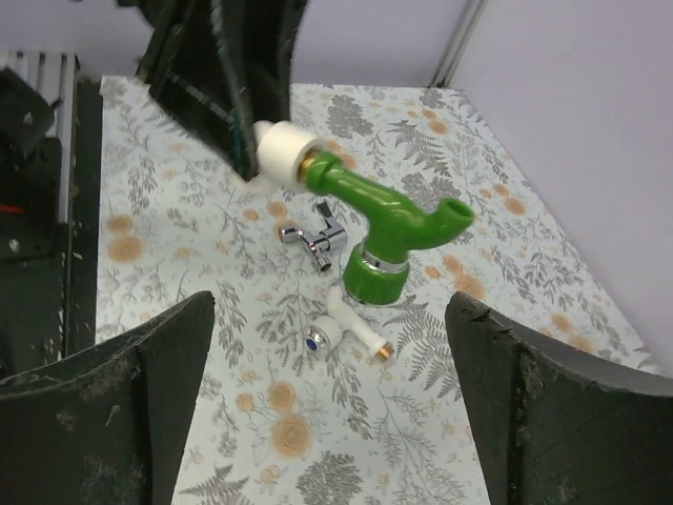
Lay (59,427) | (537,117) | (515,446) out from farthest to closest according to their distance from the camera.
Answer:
(537,117) → (515,446) → (59,427)

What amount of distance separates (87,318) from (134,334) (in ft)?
1.307

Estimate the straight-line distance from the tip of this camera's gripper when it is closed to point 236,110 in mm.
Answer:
150

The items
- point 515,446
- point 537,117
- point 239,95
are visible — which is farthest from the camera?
point 537,117

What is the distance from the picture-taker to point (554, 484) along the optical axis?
0.261 ft

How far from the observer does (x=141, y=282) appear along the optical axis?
1.550 feet

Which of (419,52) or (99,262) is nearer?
(99,262)

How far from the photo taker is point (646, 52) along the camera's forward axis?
555 millimetres

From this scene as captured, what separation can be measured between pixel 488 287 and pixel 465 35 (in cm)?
57.1

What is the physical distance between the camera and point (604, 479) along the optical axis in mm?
67

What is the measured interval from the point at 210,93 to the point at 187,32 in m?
0.035

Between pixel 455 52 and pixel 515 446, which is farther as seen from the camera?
pixel 455 52

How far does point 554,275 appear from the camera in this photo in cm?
63.1

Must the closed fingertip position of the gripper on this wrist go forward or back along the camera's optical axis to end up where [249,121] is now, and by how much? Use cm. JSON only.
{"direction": "forward", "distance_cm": 9.9}

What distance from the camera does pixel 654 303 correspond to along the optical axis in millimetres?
582

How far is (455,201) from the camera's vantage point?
0.215 metres

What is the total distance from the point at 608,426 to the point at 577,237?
28.36 inches

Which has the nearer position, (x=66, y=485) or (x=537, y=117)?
(x=66, y=485)

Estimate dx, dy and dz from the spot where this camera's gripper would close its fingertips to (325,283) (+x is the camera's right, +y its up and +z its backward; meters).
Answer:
(-0.010, -0.020, -0.379)

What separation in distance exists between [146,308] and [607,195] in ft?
2.197

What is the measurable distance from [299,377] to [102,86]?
0.557m

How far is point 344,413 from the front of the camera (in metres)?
0.437

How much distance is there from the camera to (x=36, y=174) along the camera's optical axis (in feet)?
1.599

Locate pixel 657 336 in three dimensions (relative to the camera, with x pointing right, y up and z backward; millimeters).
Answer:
(463, -117, -583)

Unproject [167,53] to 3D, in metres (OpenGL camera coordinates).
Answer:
(-0.099, 0.119, -0.241)

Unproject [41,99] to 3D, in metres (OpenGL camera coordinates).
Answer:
(-0.310, 0.163, -0.431)

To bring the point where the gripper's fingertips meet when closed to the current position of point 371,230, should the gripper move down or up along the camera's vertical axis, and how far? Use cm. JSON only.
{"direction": "up", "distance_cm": 3.1}
